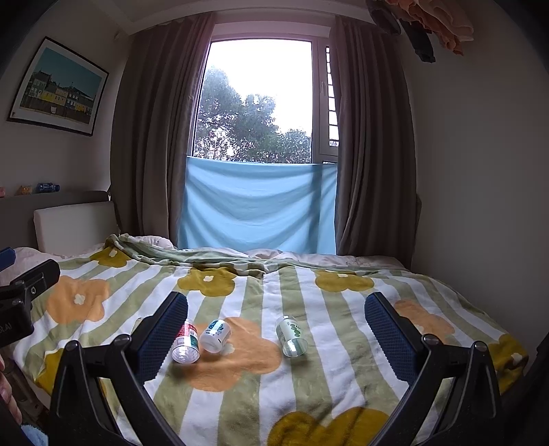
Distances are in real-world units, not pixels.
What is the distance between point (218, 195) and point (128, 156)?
711 mm

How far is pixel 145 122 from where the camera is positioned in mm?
1063

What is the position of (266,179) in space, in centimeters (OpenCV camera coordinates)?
(-5.5, -35.4, 137.0)

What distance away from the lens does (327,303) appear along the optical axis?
0.677 m

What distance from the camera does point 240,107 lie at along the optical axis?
4.205ft

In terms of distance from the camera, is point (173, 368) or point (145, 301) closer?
point (173, 368)

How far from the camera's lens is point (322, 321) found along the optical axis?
1.940 ft

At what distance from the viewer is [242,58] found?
1180 millimetres

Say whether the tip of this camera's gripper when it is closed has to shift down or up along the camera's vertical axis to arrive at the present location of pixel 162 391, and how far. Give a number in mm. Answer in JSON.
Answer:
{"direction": "down", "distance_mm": 289}

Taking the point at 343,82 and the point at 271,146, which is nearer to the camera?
the point at 343,82

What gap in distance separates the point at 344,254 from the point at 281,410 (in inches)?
43.91

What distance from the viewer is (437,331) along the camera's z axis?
0.443 metres

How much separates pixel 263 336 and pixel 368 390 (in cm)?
31.4

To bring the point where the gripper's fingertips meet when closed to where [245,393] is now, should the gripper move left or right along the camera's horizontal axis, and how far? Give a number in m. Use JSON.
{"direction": "left", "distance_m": 0.058}

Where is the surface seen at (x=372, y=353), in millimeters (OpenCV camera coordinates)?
(248, 306, 432)

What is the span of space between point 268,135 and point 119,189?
110.2cm

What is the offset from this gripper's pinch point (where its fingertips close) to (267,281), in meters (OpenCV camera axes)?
(-0.032, 0.160, 0.722)

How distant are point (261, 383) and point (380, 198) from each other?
1.216 metres

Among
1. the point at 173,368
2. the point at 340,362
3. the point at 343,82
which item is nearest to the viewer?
the point at 173,368

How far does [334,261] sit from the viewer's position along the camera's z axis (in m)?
1.141

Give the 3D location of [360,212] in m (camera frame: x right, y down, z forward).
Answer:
(0.519, -0.125, 1.208)

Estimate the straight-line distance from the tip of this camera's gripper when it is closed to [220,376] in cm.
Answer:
38.1

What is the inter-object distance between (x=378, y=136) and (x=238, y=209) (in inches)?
40.75

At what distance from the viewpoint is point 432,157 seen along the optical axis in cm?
92.7

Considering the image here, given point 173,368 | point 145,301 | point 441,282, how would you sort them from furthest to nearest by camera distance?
point 441,282 → point 145,301 → point 173,368

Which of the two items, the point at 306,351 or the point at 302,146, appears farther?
the point at 302,146

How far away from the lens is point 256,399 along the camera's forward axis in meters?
0.311
